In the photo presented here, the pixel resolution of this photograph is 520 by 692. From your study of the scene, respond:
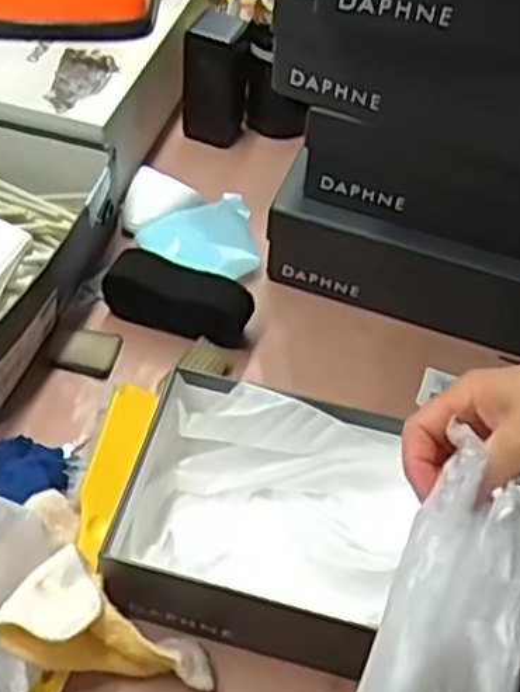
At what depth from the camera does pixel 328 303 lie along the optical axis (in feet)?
2.606

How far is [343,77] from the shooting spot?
63.2 cm

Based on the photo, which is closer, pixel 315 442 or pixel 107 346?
pixel 315 442

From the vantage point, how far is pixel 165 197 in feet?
2.763

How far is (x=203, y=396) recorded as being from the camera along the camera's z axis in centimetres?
64.1

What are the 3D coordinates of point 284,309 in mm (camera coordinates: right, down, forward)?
(22, -34, 788)

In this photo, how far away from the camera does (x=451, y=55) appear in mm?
581

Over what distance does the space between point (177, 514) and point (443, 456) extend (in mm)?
248

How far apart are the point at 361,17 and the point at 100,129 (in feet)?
0.927

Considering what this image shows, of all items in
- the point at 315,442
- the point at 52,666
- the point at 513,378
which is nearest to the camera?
the point at 513,378

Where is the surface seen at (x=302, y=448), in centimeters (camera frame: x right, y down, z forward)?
(3.1, 7.4, 62.2)

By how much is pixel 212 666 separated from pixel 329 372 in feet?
0.913

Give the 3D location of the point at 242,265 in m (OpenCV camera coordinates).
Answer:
(-0.016, -0.075, 0.804)

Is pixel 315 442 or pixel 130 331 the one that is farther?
pixel 130 331

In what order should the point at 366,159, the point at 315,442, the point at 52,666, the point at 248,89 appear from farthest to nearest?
1. the point at 248,89
2. the point at 366,159
3. the point at 315,442
4. the point at 52,666

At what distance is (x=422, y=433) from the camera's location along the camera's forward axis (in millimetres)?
460

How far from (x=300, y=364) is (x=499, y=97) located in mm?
285

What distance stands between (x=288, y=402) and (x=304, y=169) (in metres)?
0.216

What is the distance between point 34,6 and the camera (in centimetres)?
81.4

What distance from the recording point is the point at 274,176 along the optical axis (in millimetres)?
857

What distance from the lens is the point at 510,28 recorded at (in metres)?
0.552

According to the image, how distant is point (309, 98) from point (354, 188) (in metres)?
0.090

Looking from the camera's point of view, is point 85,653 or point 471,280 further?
point 471,280
